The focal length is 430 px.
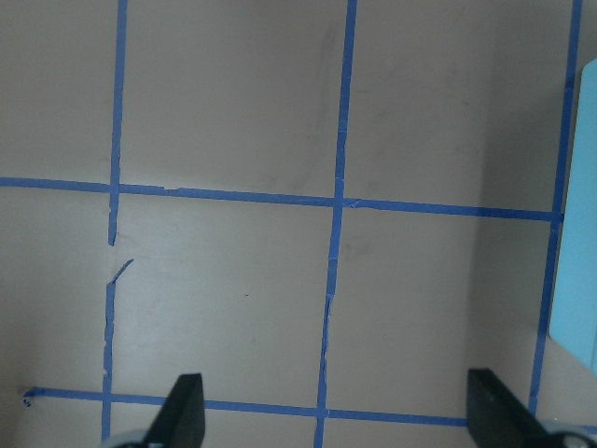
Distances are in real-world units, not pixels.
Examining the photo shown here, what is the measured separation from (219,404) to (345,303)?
185 millimetres

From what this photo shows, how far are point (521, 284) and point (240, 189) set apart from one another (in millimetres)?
327

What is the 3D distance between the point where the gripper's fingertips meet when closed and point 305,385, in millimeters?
354

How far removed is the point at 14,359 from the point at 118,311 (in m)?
0.14

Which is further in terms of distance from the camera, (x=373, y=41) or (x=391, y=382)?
(x=391, y=382)

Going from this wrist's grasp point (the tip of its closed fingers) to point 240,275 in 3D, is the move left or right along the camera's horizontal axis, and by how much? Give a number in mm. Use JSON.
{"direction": "left", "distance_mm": 79}

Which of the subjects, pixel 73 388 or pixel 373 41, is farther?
pixel 73 388

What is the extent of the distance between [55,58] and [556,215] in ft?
1.86

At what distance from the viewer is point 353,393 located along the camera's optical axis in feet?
1.61

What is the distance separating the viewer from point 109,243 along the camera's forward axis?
1.579ft

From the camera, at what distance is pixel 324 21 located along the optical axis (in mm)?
457

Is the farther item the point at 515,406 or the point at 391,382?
the point at 391,382

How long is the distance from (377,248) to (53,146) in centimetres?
37.1

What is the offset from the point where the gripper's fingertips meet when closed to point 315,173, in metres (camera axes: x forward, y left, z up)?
(0.311, -0.005, 0.113)

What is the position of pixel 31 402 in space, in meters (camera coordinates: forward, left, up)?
(0.499, 0.312, -0.207)

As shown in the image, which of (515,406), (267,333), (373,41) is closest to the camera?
(515,406)

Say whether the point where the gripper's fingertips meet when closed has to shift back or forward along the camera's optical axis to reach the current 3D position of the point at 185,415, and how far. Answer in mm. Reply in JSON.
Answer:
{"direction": "back", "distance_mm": 38}

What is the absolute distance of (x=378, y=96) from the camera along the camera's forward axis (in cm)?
46.2

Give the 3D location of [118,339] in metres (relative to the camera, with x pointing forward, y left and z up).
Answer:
(0.491, 0.205, -0.130)

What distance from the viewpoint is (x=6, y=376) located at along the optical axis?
1.629 feet

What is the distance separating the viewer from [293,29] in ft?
1.50

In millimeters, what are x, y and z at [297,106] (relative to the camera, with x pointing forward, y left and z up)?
(465, 4, 126)

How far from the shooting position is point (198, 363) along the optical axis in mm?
491

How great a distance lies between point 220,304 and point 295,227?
0.396 ft

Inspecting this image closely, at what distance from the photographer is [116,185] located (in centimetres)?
47.6

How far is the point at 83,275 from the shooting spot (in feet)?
1.59

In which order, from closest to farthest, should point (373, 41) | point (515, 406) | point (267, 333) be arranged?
point (515, 406)
point (373, 41)
point (267, 333)
